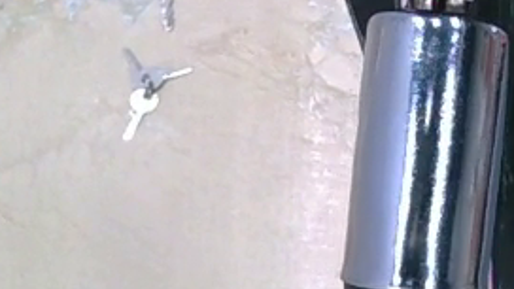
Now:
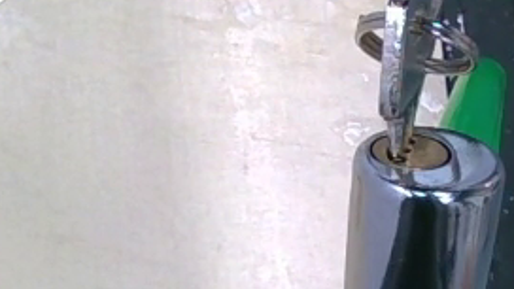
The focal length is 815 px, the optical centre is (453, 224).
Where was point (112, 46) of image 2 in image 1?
[238, 157]
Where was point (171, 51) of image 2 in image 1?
[287, 167]
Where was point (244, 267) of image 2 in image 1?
out of view
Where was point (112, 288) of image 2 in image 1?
out of view
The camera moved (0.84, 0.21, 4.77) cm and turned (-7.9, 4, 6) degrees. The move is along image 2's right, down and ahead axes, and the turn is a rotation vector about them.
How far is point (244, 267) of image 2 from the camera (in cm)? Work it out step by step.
Same point in image 1: out of view, so can't triangulate
Depth ≈ 41.2 cm
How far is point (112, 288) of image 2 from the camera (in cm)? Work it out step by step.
Same point in image 1: out of view, so can't triangulate
Depth ≈ 40.4 cm
